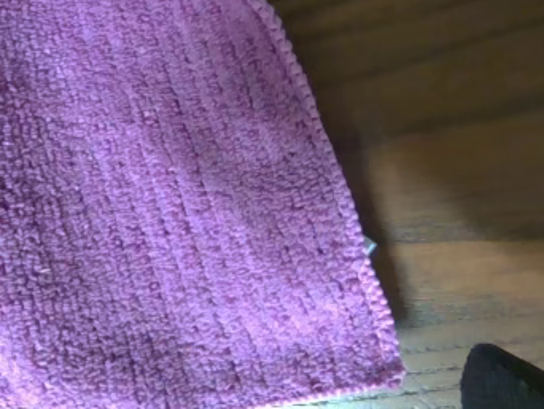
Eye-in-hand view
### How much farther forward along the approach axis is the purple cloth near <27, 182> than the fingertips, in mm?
58 mm

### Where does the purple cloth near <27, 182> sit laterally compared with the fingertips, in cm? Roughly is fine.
Left by 5 cm

